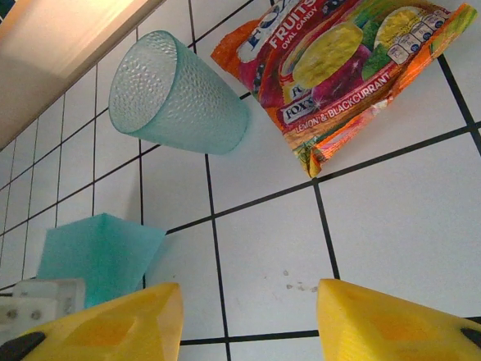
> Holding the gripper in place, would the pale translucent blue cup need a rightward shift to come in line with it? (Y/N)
Y
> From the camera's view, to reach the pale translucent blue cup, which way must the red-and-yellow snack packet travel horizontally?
Left
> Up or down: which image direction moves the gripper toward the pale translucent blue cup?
Up
